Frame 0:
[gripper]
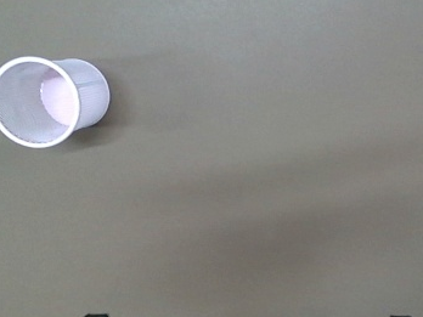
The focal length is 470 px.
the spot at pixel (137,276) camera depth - 62.7 cm
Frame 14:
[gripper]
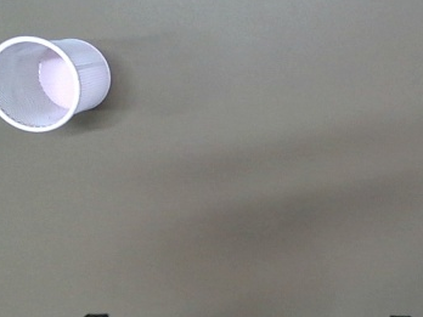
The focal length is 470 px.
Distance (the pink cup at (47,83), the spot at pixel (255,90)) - 23.1 cm
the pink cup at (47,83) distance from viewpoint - 55.1 cm
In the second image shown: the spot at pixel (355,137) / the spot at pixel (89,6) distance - 33.4 cm
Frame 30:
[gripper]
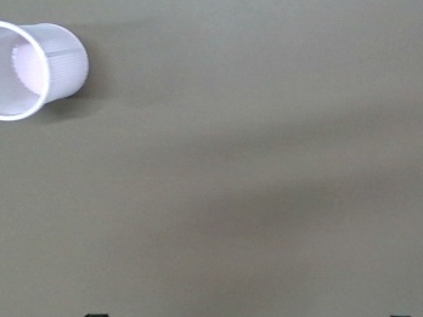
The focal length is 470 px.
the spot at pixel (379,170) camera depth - 52.6 cm
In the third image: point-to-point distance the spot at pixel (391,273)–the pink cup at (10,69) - 49.4 cm
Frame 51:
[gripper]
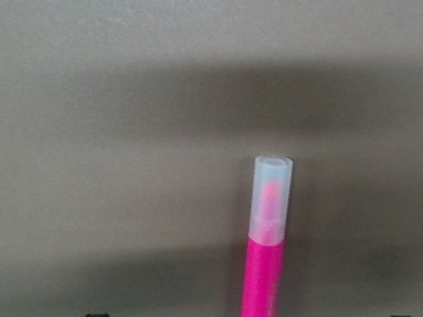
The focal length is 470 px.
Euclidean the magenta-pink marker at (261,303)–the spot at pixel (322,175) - 6.3 cm
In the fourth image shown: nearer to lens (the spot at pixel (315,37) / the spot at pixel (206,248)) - The spot at pixel (315,37)
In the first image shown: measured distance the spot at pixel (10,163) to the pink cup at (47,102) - 9.9 cm
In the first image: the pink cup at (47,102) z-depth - 57.4 cm
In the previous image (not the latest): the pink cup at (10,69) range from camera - 52.7 cm
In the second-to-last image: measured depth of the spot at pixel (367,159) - 52.5 cm
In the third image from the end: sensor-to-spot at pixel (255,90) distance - 53.7 cm
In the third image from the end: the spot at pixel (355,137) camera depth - 53.6 cm
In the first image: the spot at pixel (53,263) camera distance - 63.8 cm
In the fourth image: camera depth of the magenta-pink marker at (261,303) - 20.9 cm
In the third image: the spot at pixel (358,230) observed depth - 55.1 cm
